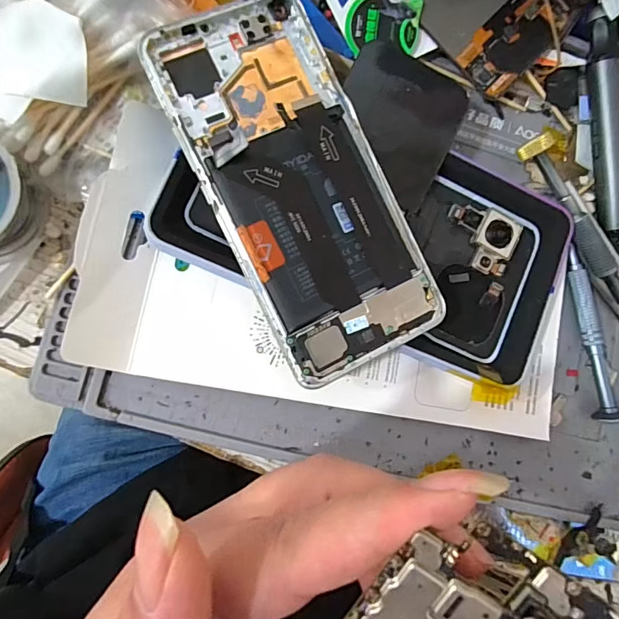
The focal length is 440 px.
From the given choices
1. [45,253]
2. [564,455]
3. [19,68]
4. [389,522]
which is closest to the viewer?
[389,522]

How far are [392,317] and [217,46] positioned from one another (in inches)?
5.60

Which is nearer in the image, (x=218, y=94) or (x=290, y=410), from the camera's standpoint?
(x=218, y=94)

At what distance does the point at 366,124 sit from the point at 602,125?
0.138 meters

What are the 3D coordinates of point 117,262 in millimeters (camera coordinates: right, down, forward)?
(-83, -21, 192)

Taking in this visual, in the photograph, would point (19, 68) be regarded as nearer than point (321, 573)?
No

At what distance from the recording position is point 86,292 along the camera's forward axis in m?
0.185

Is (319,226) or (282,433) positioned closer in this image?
(319,226)

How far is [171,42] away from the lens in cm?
18.2

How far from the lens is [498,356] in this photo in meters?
0.212

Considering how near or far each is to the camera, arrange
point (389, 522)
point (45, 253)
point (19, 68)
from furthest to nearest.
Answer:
point (45, 253)
point (19, 68)
point (389, 522)

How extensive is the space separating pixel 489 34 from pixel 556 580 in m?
0.240

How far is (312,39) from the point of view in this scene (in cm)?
18.9

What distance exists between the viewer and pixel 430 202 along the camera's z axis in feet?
0.689

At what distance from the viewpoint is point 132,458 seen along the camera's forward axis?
15.91 inches

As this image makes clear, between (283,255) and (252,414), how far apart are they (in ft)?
0.258

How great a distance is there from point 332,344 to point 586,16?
23.1 cm

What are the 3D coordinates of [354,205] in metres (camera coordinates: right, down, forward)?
(0.020, -0.045, 0.187)

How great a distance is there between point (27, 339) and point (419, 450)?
0.193 metres

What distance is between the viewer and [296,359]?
0.186 meters

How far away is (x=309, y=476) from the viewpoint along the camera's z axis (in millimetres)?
146

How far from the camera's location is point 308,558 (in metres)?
0.107

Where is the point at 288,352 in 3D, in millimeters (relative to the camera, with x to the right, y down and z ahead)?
(-8, 17, 186)
